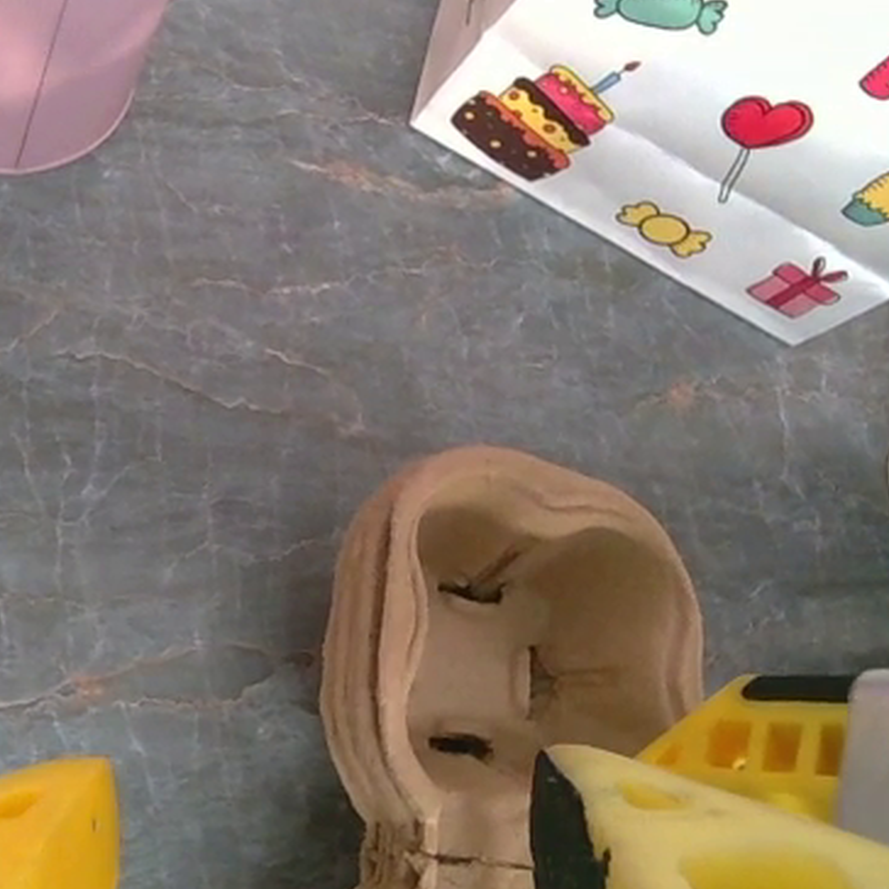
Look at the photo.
The brown moulded cup carrier stays put; if you carried the white paper bag at column 799, row 76 there, would you move it right or left across the image?
[1] right
[2] left
Answer:
2
With a forward move of 61 cm, do the fingertips end up beyond where they'd be level with the white paper bag at column 799, row 76?
[1] No
[2] Yes
Answer:
2
Where is the brown moulded cup carrier vertically in the frame compared to the white paper bag at column 799, row 76, up or down?
[1] down
[2] up
Answer:
1
